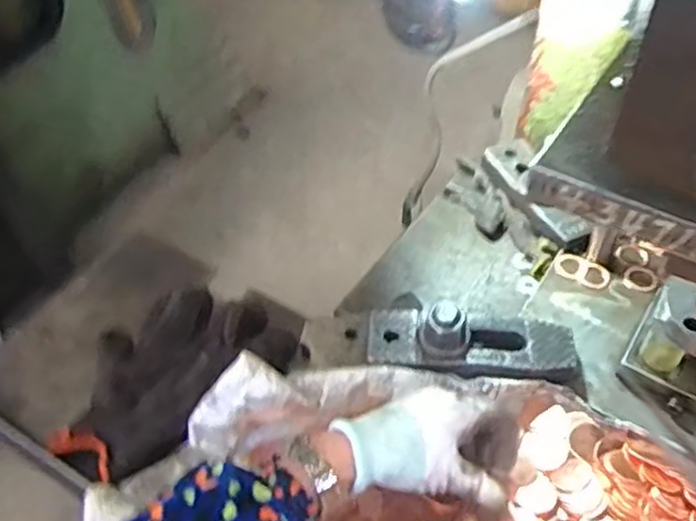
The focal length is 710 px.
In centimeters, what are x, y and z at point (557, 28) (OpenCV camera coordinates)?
(21.3, -23.6, 71.6)

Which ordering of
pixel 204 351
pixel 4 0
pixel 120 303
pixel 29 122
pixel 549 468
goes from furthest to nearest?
pixel 29 122 → pixel 4 0 → pixel 120 303 → pixel 204 351 → pixel 549 468

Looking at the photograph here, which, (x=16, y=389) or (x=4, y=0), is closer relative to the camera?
(x=16, y=389)

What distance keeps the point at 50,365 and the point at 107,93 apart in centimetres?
153.9

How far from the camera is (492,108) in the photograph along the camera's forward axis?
125.6 cm

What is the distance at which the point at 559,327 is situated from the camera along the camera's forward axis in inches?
23.47

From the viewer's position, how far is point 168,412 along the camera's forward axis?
566 mm

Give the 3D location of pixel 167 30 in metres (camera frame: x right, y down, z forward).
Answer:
(-0.523, -0.667, 2.089)

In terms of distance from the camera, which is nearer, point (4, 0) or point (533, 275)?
point (533, 275)

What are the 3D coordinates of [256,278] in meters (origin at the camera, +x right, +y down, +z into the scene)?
(-0.267, 0.052, 2.083)

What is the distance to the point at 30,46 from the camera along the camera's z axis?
1.756 meters

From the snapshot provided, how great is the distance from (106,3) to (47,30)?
0.181 metres

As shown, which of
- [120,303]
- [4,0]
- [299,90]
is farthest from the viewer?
[299,90]

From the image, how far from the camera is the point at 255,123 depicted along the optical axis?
7.963 feet

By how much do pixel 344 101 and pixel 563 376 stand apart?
203.9cm

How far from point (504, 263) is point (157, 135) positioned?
1.727m

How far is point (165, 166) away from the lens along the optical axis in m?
2.269

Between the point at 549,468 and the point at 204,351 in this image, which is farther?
the point at 204,351

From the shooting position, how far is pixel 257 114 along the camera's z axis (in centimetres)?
248.9

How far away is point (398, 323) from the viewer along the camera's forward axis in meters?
0.598

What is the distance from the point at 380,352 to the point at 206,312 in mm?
184

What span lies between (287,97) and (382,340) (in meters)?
2.053

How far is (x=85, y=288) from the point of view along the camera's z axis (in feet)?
2.288
